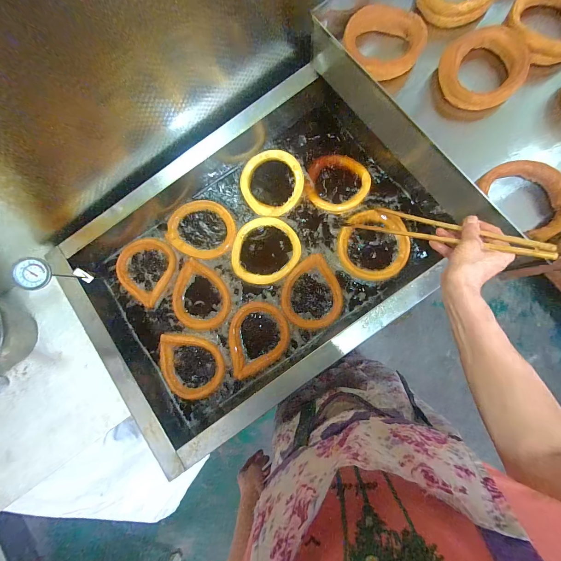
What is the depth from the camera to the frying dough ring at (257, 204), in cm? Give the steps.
Edge pixels: (272, 149), (272, 216)
Actual size parallel to the image plane: about 17.2 cm
Apparent size = 216 - 149 = 67 px
Focal length: about 260 px
Depth = focal length * actual size / apparent size = 260 * 17.2 / 67 = 66.7 cm
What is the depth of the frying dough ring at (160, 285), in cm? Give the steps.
Edge pixels: (164, 241), (128, 293)
Actual size parallel to the image plane: about 16.1 cm
Apparent size = sqrt((164 - 128)^2 + (293 - 241)^2) = 63 px
Depth = focal length * actual size / apparent size = 260 * 16.1 / 63 = 66.4 cm
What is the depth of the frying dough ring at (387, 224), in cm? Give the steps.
Edge pixels: (336, 245), (410, 245)
Actual size parallel to the image plane: about 17.3 cm
Apparent size = 410 - 336 = 74 px
Depth = focal length * actual size / apparent size = 260 * 17.3 / 74 = 60.8 cm
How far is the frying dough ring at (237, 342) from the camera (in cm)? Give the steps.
Edge pixels: (253, 301), (253, 376)
Actual size parallel to the image plane: about 17.3 cm
Apparent size = 376 - 301 = 75 px
Depth = focal length * actual size / apparent size = 260 * 17.3 / 75 = 60.0 cm
